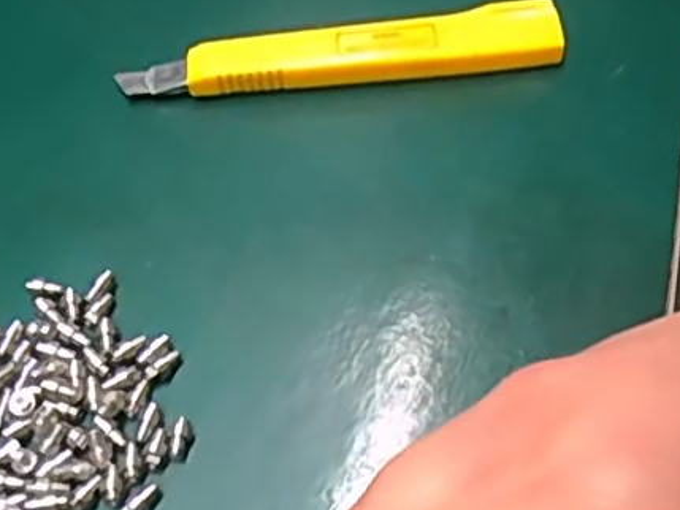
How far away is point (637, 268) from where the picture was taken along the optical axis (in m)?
0.243

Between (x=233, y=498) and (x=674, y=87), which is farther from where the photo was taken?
(x=674, y=87)

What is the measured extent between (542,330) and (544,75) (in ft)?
0.285

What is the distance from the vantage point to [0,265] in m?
0.259

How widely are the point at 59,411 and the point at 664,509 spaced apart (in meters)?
0.151

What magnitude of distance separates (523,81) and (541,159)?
0.092ft

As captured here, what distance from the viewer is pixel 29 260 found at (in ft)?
0.844

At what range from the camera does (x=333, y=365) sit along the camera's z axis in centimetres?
23.3

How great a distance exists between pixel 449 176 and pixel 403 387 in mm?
67

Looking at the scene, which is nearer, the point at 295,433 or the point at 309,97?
the point at 295,433

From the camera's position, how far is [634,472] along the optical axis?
137 mm

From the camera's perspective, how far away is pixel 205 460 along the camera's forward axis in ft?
0.736

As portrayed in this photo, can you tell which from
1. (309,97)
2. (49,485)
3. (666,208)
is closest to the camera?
(49,485)

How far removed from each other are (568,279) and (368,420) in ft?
0.221

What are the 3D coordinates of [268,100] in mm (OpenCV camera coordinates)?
(-22, -47, 281)

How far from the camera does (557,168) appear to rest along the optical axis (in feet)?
0.868

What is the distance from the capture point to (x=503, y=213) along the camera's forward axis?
10.04 inches

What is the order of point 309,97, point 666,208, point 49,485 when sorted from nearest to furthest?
point 49,485
point 666,208
point 309,97

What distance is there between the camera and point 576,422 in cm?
14.6

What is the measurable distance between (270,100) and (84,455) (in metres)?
0.119

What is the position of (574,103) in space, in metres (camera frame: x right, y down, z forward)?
(0.071, -0.046, 0.276)

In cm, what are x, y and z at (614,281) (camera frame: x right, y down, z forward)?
(7.4, 0.7, 24.2)
